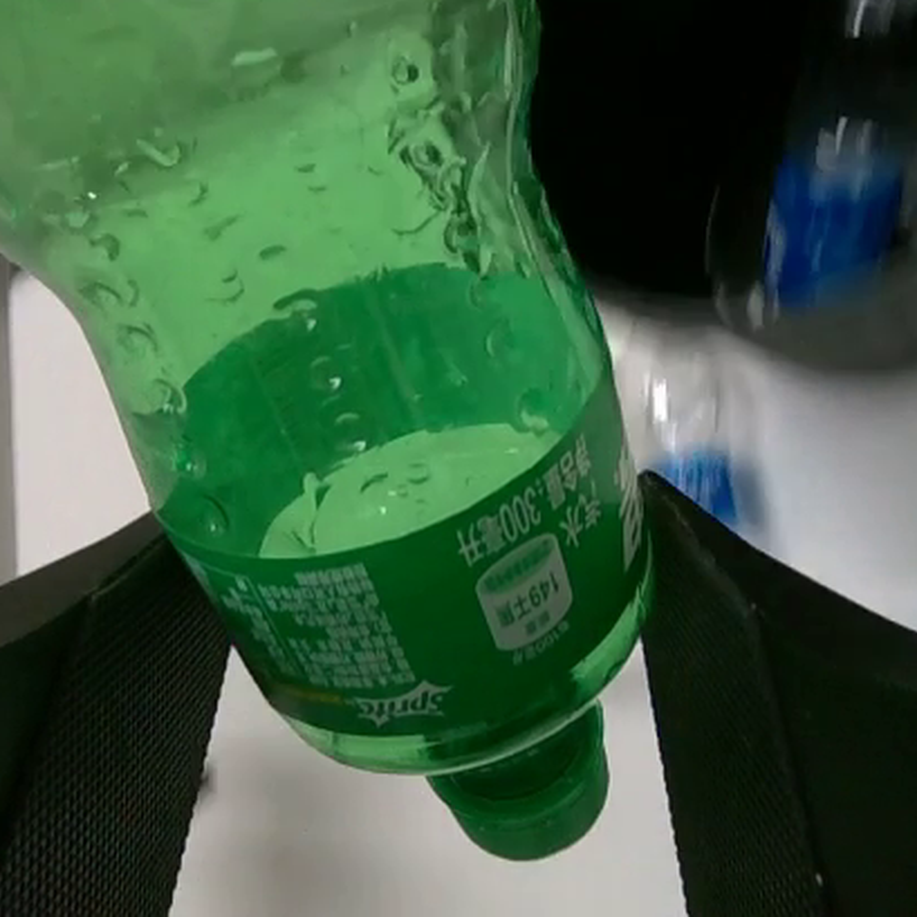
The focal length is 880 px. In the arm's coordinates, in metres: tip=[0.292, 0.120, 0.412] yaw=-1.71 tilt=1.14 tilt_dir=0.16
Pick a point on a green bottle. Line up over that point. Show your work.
Green bottle: pixel (216, 77)
Where the gripper would land: (441, 489)
Gap right in the image ~ 0.021 m (as if seen from straight overhead; perspective puts the point's pixel left of the landing spot)
Gap up in the image ~ 0.035 m
Image right, in the arm's axes = (cos(yaw), sin(yaw)) = (cos(-1.71), sin(-1.71)) = (-0.139, -0.990)
Image up, in the arm's axes = (-sin(yaw), cos(yaw)) = (0.990, -0.139)
Move = gap right * image right + gap up * image up = 0.021 * (-0.139, -0.990) + 0.035 * (0.990, -0.139) = (0.032, -0.026) m
Target = tip + move = (0.292, 0.120) + (0.032, -0.026) = (0.324, 0.094) m
Distance to move = sqrt(0.032**2 + (-0.026)**2) = 0.041 m
Lined up to begin with (within 0.02 m)? 0.041 >= 0.02, so no
